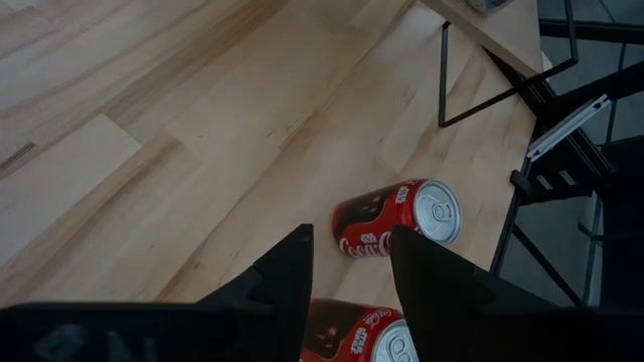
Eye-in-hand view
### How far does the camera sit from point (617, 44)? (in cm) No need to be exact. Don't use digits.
Fifty-nine centimetres

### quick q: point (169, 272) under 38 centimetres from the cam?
Yes

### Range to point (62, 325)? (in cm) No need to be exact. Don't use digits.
Three centimetres

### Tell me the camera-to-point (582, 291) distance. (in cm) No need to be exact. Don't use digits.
Two hundred nine centimetres

